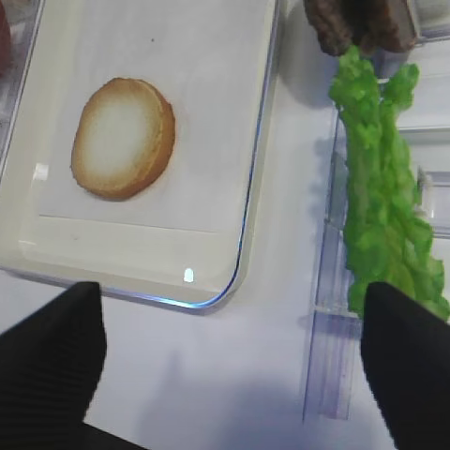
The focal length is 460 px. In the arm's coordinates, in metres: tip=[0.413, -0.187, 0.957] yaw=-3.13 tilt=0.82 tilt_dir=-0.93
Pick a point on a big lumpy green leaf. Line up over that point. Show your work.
Big lumpy green leaf: at (387, 238)
Going straight down, the gripper lands at: (384, 318)
Gap right in the picture: about 0.029 m
Gap up in the picture: about 0.024 m
Picture right, in the arm's axes = (cos(yaw), sin(yaw)) = (cos(-3.13), sin(-3.13)) = (-1.000, -0.012)
Picture up, in the arm's axes = (-sin(yaw), cos(yaw)) = (0.012, -1.000)
Move = gap right * picture right + gap up * picture up = 0.029 * (-1.000, -0.012) + 0.024 * (0.012, -1.000) = (-0.029, -0.024) m
New position = tip + move = (0.413, -0.187) + (-0.029, -0.024) = (0.384, -0.211) m
Distance to move = sqrt((-0.029)^2 + (-0.024)^2) = 0.038 m
Lined up already (within 0.02 m)? 0.038 >= 0.02, so no
